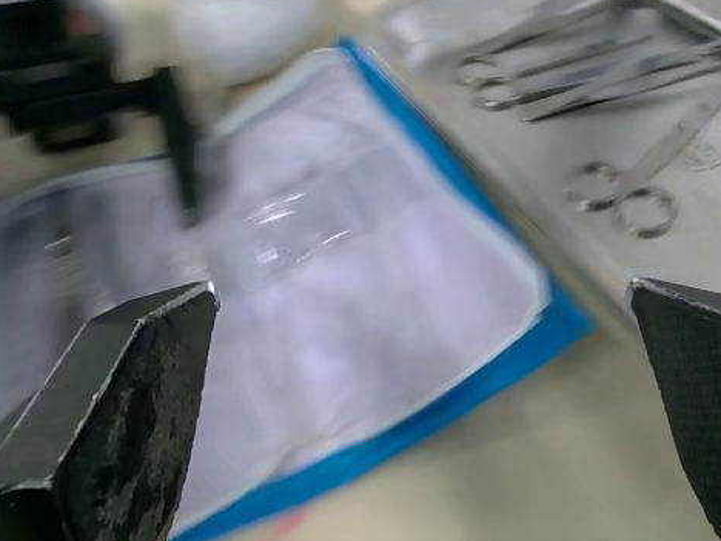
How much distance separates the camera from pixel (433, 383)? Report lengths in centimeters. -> About 18.9 centimeters
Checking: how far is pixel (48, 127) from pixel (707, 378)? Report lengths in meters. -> About 0.253 meters
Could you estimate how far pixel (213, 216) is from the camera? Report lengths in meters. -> About 0.241 meters
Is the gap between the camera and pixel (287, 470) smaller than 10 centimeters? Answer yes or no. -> No
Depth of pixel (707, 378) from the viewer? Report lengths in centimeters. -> About 7.8 centimeters
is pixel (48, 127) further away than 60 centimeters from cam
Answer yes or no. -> No
